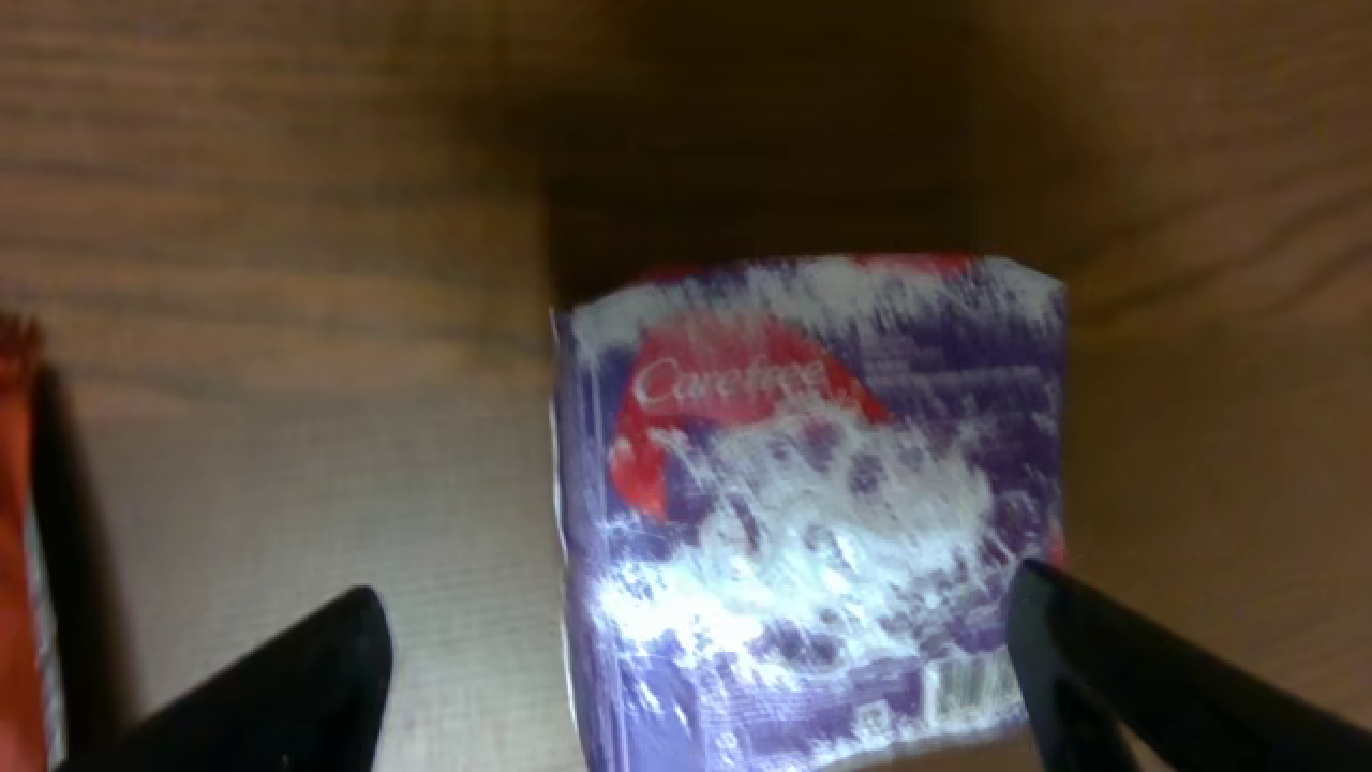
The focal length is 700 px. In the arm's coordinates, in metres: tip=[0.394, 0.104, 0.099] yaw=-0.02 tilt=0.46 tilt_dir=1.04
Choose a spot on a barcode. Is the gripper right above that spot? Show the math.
Barcode: pixel (970, 683)
Spot straight below the gripper: (622, 541)
Offset right in the image ≈ 0.083 m
Offset up in the image ≈ -0.038 m
Image right, in the arm's axes = (cos(yaw), sin(yaw)) = (cos(-0.02), sin(-0.02)) = (1.000, -0.020)
Image up, in the arm's axes = (-sin(yaw), cos(yaw)) = (0.020, 1.000)
Move = offset right * image right + offset up * image up = 0.083 * (1.000, -0.020) + (-0.038) * (0.020, 1.000) = (0.082, -0.040) m
Goal = tip + move = (0.394, 0.104) + (0.082, -0.040) = (0.476, 0.064) m
Length of the move = sqrt(0.082^2 + (-0.040)^2) = 0.091 m
Lined up (within 0.02 m)? 0.091 >= 0.02, so no
